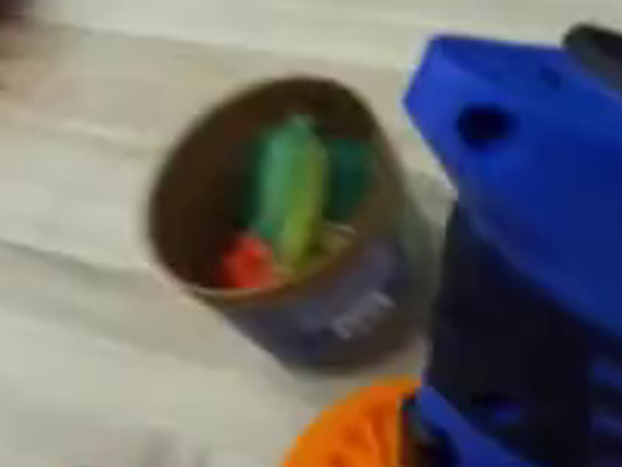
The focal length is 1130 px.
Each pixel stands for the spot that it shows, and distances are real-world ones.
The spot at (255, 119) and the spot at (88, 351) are 0.184 metres apart.
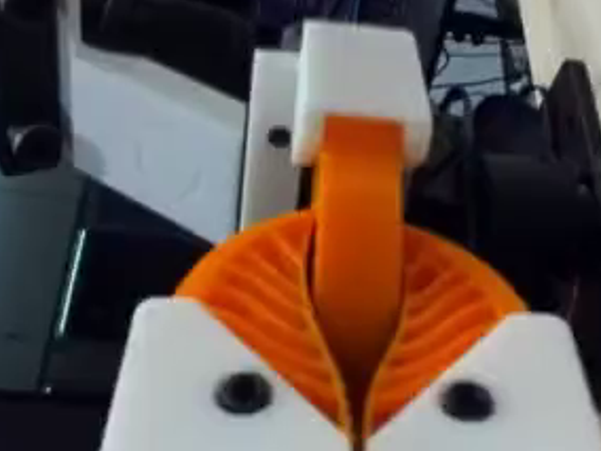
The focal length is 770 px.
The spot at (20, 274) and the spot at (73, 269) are 0.194 metres apart.
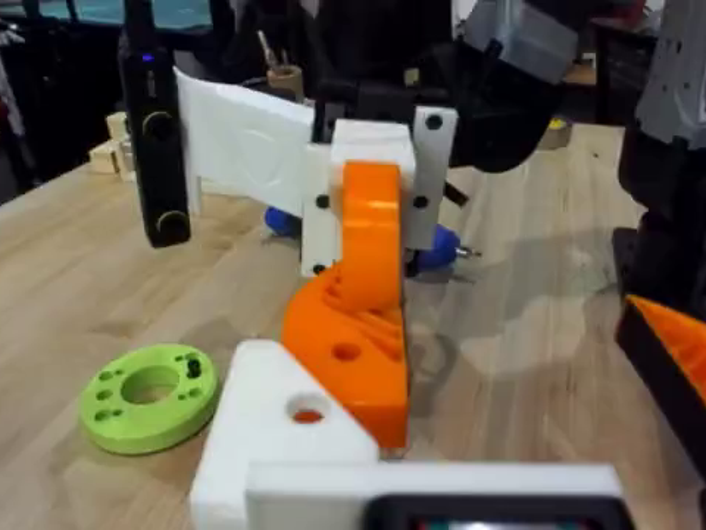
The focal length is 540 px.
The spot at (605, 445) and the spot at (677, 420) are 0.205 metres apart.
